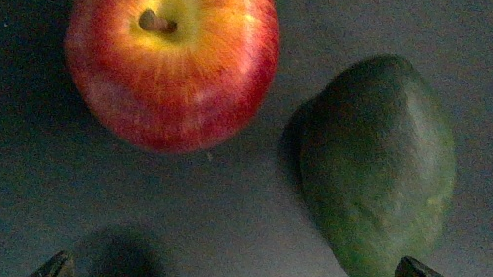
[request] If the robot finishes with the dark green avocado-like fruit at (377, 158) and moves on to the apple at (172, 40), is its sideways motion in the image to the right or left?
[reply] left
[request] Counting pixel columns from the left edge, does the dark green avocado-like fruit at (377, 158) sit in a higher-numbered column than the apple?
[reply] yes
